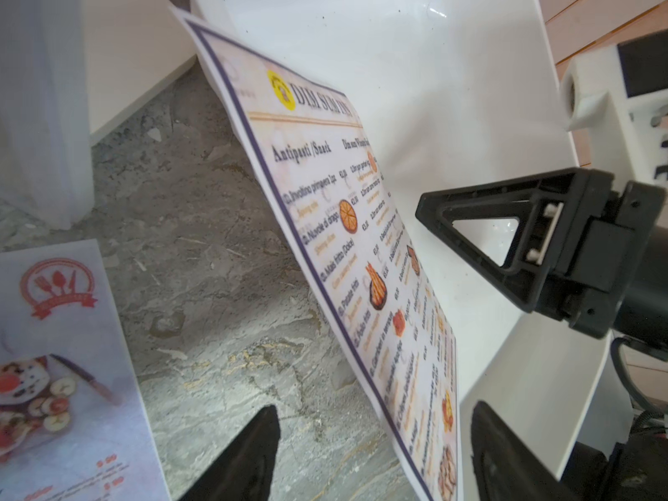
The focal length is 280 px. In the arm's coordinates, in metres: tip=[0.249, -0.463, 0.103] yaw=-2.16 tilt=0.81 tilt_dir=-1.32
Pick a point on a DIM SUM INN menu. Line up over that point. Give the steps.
DIM SUM INN menu: at (296, 122)
Spot straight below the gripper: (289, 360)
Gap right in the picture ≈ -0.026 m, ignoring height (the point only appears right of the landing spot because of the viewpoint)
Gap up in the picture ≈ 0.096 m
Picture right, in the arm's axes = (cos(yaw), sin(yaw)) = (cos(-2.16), sin(-2.16)) = (-0.556, -0.831)
Picture up, in the arm's axes = (-sin(yaw), cos(yaw)) = (0.831, -0.556)
Move = gap right × picture right + gap up × picture up = -0.026 × (-0.556, -0.831) + 0.096 × (0.831, -0.556) = (0.094, -0.032) m
Target = tip + move = (0.249, -0.463) + (0.094, -0.032) = (0.343, -0.495) m
Distance to move = √(0.094² + (-0.032)²) = 0.099 m
Lined up before the move (within 0.02 m)? 0.099 ≥ 0.02, so no
